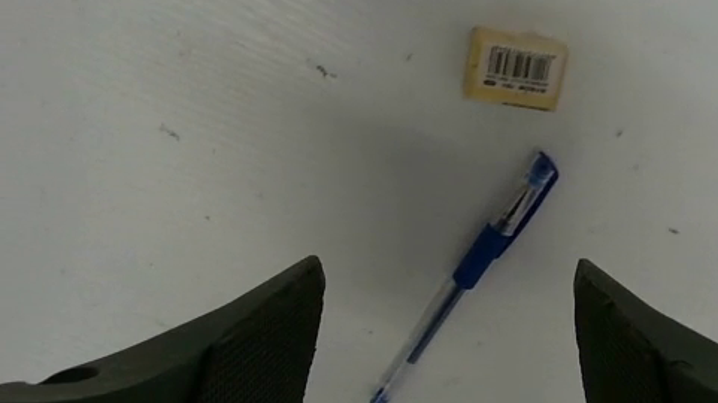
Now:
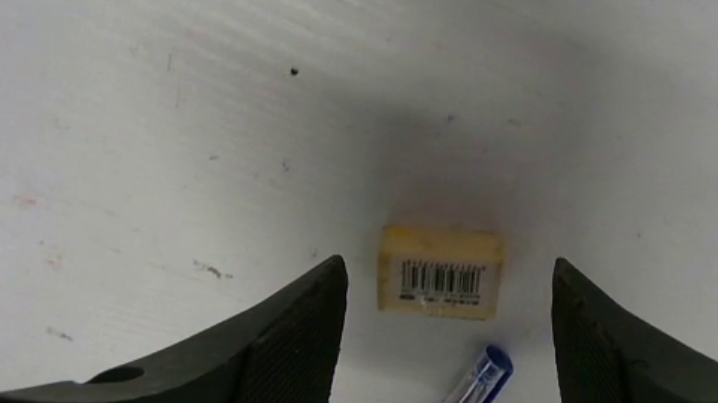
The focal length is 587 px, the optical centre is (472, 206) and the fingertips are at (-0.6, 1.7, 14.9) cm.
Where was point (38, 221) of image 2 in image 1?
[181, 11]
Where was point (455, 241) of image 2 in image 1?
[531, 40]
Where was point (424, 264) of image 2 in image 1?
[508, 50]
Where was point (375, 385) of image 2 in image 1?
[440, 190]
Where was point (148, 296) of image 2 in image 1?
[259, 93]
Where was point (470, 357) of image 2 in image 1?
[527, 157]
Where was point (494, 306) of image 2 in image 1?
[557, 98]
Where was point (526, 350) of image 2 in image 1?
[573, 158]
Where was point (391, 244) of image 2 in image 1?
[482, 36]
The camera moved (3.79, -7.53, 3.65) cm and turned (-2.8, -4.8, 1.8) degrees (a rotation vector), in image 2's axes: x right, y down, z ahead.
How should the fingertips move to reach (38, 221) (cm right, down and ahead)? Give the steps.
In image 1: (181, 11)
Lens distortion: small
With the camera's turn undone = (181, 11) rotated by (2.8, 4.8, -1.8) degrees = (229, -5)
Shift in y = -5 - 221 = -226 px
Pixels from centre = -5 - 206 = -211 px
Depth = (focal length * move down - pixels from centre * move ahead) / shift = (587 * (-7.53) - (-211) * 3.65) / (-226) = (-4420.11 - (-770.15)) / (-226) = -3649.96 / (-226) = 16.2 cm
Right of the camera ~ -12.2 cm
Down from the camera ~ 0.4 cm
From the fingertips = (right, down, depth) - fingertips = (-12.2, 0.4, 16.2) - (-0.6, 1.7, 14.9) = (-11.6, -1.3, 1.3) cm
Between the fingers? no
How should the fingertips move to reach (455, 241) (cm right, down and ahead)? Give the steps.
In image 1: (531, 40)
Lens distortion: small
With the camera's turn undone = (531, 40) rotated by (2.8, 4.8, -1.8) degrees = (577, 4)
Shift in y = 4 - 241 = -237 px
Pixels from centre = 4 - 206 = -202 px
Depth = (focal length * move down - pixels from centre * move ahead) / shift = (587 * (-7.53) - (-202) * 3.65) / (-237) = (-4420.11 - (-737.3)) / (-237) = -3682.81 / (-237) = 15.5 cm
Right of the camera = (x - centre x) * depth / focal length = (455 - 472) * 15.5 / 587 = -0.4 cm
Down from the camera = (y - centre y) * depth / focal length = (241 - 206) * 15.5 / 587 = 0.9 cm
From the fingertips = (right, down, depth) - fingertips = (-0.4, 0.9, 15.5) - (-0.6, 1.7, 14.9) = (0.2, -0.8, 0.6) cm
Between the fingers? maybe
